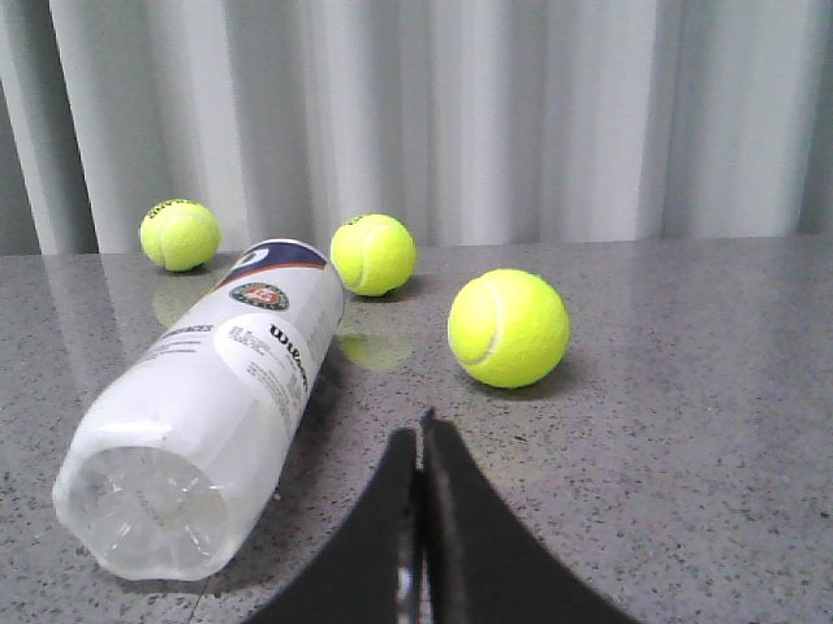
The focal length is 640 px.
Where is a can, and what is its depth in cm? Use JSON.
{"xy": [241, 371], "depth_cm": 25.0}
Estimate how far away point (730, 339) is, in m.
0.411
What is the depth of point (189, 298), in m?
0.533
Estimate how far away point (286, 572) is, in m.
0.236
